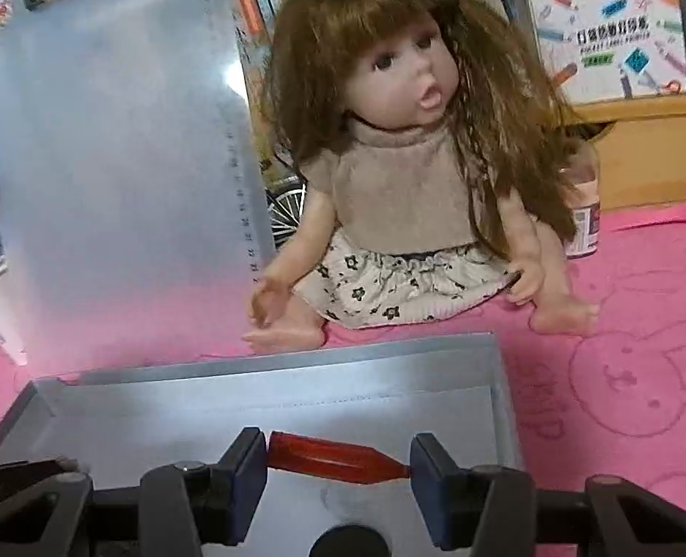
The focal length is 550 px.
**Question:** Please tell me the depth of the doll at 417,159 as seen from the camera. Answer in a sentence.
**Answer:** The distance between the lens and the doll at 417,159 is 12.1 inches.

**Question:** Verify: the spot at pixel 583,40 has smaller depth from the camera than the red pen-like stick at 333,456. (yes/no)
**Answer:** No.

**Question:** Work out how far the spot at pixel 679,160 is from the camera's viewpoint. Answer in a sentence.
**Answer:** In camera coordinates, the spot at pixel 679,160 has a depth of 13.8 inches.

**Question:** Between the spot at pixel 602,56 and the spot at pixel 515,266, which is nearer the lens? Answer in a sentence.
**Answer:** Of the spot at pixel 515,266 and the spot at pixel 602,56, nearest the camera position is the spot at pixel 515,266.

**Question:** Could you estimate how far the spot at pixel 153,50 is from the camera? Answer in a sentence.
**Answer:** The spot at pixel 153,50 appears at a camera distance of 13.9 inches.

**Question:** How far into the scene is the spot at pixel 144,130, counting from the camera? Tell me briefly.
**Answer:** The spot at pixel 144,130 sits 14.3 inches from the camera.

**Question:** Tell me the distance from the camera to the spot at pixel 75,274. Answer in a sentence.
**Answer:** The scene depth at the spot at pixel 75,274 is 14.9 inches.

